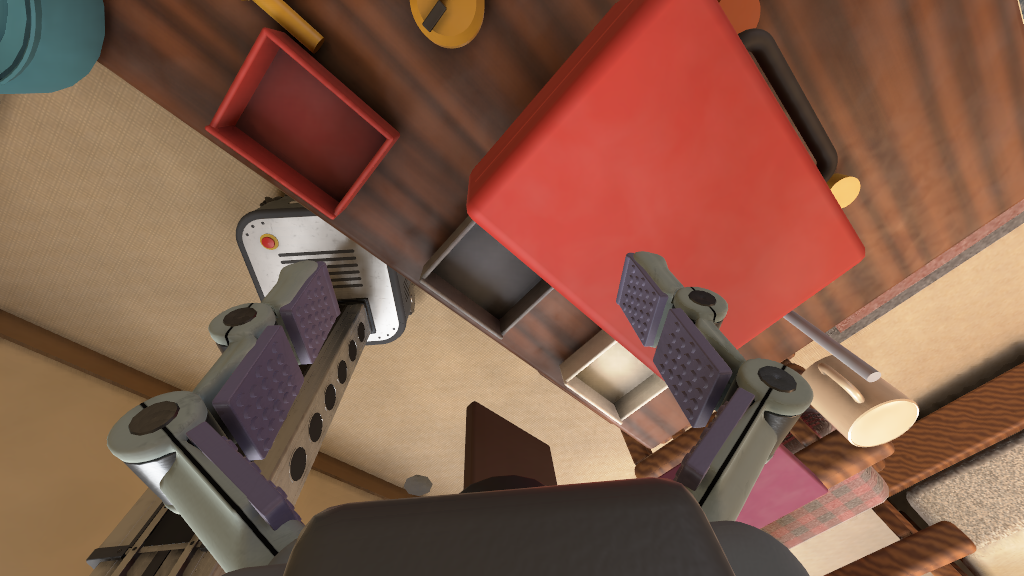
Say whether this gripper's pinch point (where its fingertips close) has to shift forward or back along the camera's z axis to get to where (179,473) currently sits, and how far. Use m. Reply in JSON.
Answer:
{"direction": "back", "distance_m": 0.069}

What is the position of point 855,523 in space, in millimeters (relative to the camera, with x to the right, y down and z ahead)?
(2310, 1584, 2502)

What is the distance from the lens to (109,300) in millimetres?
1334

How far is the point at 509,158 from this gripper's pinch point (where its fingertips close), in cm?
11.6

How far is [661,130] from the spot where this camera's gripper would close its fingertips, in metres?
0.158

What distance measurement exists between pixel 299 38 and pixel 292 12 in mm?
18

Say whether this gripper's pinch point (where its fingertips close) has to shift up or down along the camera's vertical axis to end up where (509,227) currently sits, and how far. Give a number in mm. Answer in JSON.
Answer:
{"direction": "up", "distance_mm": 37}

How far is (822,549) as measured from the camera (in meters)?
2.640

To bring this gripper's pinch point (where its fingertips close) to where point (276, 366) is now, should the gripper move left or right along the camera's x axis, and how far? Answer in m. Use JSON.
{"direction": "left", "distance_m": 0.050}

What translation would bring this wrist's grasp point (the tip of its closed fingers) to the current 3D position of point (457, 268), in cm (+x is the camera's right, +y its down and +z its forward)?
(-5.2, -2.0, 29.0)

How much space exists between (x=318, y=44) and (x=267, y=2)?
0.134ft

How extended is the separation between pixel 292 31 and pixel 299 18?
12mm

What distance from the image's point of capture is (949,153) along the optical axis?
1.377ft

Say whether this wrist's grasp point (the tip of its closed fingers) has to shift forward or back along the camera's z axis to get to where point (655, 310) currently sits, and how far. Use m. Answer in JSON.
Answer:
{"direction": "back", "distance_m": 0.021}

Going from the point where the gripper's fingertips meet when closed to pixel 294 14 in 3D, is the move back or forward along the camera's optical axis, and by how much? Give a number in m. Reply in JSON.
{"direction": "forward", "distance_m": 0.165}

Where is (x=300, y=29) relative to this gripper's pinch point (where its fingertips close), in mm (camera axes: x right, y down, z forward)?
(-163, -211, 168)

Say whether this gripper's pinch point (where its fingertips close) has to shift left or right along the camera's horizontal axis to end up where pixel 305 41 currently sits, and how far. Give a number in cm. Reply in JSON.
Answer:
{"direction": "left", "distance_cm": 16.2}

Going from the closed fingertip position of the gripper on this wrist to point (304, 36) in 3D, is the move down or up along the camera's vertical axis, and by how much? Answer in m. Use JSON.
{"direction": "up", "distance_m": 0.207}

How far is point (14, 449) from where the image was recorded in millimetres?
1133

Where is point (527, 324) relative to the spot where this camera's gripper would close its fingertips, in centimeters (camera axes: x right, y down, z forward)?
(3.1, 5.0, 34.6)
